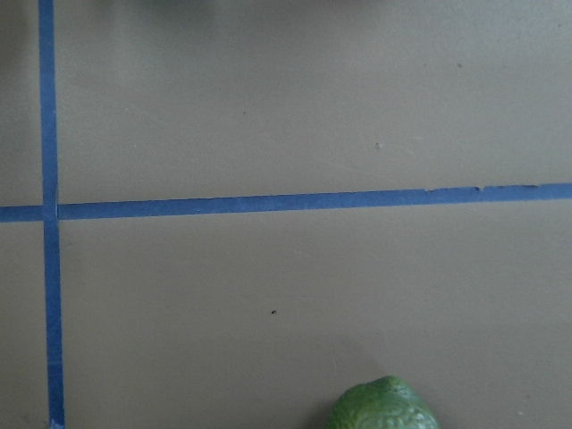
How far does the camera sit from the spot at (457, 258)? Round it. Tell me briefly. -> Approximately 26 centimetres.
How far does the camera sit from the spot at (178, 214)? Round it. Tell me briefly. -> Approximately 26 centimetres.
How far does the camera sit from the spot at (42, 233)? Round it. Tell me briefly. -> Approximately 26 centimetres.
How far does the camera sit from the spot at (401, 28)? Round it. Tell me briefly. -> Approximately 26 centimetres.
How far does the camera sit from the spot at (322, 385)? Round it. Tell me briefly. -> Approximately 26 centimetres.
